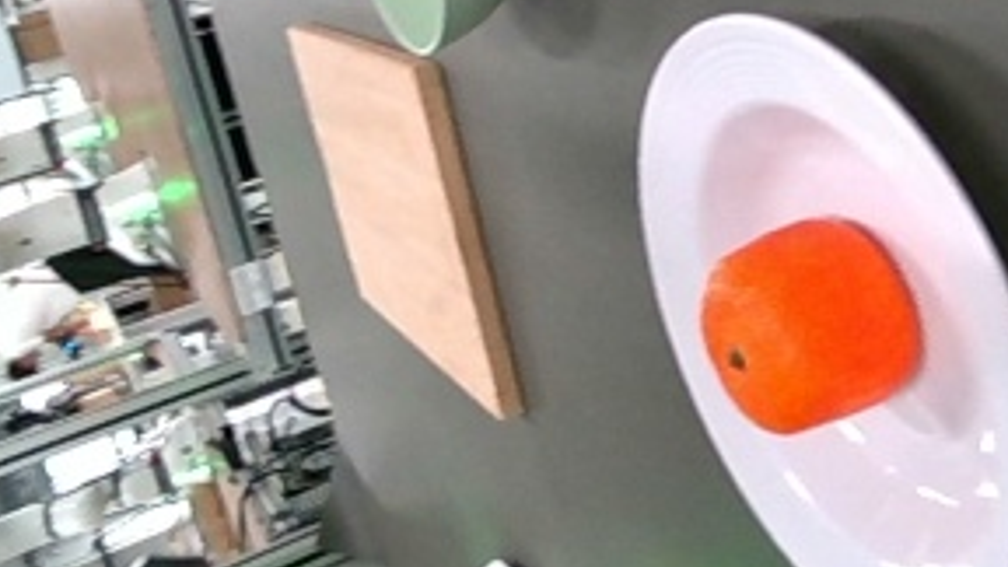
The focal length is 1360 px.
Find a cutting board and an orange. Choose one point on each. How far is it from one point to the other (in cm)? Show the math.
Cutting board: at (379, 110), depth ≈ 91.2 cm
Orange: at (810, 309), depth ≈ 41.5 cm
Gap in the image plane ≈ 24.9 cm
Depth gap = 91.2 - 41.5 = 49.7 cm
Straight-line distance = √(gap in the image plane² + depth gap²) = √(24.9² + 49.7²) = 55.6 cm
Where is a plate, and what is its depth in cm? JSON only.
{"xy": [901, 505], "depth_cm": 45.2}
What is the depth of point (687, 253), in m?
0.520
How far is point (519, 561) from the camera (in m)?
0.995
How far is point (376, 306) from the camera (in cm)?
110.8
